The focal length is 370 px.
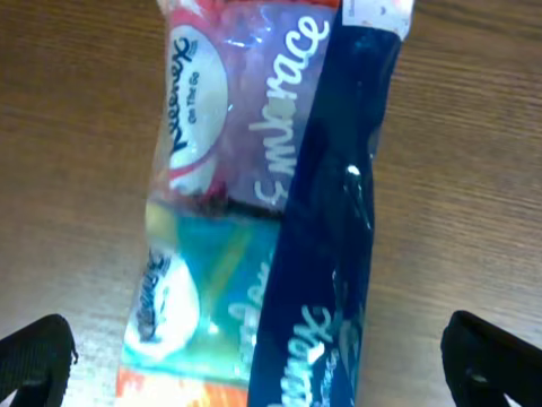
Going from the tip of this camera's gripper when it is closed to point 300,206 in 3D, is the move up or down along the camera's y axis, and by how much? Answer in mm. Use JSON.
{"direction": "up", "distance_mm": 33}

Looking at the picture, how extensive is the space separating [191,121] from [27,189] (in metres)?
0.113

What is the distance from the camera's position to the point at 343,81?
0.090 meters

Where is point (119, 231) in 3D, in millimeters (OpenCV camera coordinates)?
(-67, 12, 161)

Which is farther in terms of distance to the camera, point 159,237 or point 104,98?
point 104,98

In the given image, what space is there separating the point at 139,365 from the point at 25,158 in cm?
11.2

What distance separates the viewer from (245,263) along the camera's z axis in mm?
97

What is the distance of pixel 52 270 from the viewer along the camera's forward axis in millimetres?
166

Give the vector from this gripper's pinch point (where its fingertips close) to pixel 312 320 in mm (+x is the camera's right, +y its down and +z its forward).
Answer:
(13, -3, 2)

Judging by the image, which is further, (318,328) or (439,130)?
(439,130)

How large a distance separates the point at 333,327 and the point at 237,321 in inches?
1.02

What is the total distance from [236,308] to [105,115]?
107 mm

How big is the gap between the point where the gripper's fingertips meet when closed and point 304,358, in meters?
0.014

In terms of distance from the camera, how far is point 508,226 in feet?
0.475

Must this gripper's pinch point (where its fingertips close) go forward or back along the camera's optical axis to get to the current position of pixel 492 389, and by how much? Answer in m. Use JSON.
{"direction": "back", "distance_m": 0.018}

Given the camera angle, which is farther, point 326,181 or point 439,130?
point 439,130

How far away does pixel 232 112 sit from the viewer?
93 mm

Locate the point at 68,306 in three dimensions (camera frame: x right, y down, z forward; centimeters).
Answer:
(-9.4, 4.8, 16.7)

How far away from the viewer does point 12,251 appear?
0.167 m

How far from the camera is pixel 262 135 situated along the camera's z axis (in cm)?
9.3

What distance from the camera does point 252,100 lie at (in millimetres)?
92

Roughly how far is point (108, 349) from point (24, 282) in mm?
51

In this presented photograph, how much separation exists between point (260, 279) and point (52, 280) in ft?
0.396

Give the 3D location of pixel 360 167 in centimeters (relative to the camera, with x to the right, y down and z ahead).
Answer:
(2.3, -0.9, 9.3)

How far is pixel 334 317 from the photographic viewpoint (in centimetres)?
9.7
